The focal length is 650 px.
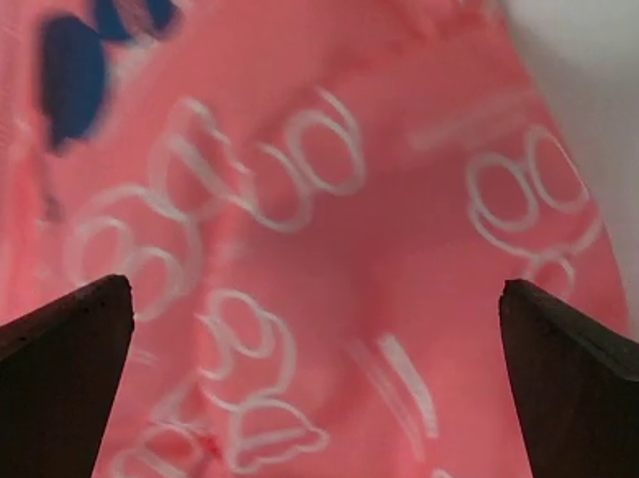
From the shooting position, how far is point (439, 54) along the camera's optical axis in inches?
7.39

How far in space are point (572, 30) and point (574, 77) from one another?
0.048ft

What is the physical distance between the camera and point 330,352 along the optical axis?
20.5 cm

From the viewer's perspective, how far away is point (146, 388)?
222mm

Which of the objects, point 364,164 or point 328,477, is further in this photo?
point 328,477

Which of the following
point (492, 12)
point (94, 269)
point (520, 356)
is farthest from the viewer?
point (94, 269)

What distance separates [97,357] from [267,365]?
8.2cm

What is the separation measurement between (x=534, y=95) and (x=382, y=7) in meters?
0.053

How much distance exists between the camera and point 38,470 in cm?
10.8

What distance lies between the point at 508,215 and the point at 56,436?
13.6 centimetres

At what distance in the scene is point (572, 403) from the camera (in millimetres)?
105

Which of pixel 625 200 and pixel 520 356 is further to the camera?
pixel 625 200

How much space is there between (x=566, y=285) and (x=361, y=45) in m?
0.095

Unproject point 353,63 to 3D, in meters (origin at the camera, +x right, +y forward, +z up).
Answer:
(0.010, 0.187, 0.052)

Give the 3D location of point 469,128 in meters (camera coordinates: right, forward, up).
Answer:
(0.045, 0.189, 0.033)

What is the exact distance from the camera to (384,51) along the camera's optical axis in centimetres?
18.8

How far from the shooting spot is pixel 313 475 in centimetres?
22.0

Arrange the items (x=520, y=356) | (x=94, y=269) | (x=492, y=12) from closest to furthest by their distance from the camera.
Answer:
(x=520, y=356), (x=492, y=12), (x=94, y=269)

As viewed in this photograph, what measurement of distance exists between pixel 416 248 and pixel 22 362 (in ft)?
0.413

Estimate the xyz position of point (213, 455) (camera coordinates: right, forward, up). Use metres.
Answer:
(-0.037, 0.231, -0.076)

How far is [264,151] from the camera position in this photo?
0.635 ft

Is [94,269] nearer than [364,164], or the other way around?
[364,164]

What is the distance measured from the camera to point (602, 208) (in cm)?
21.1
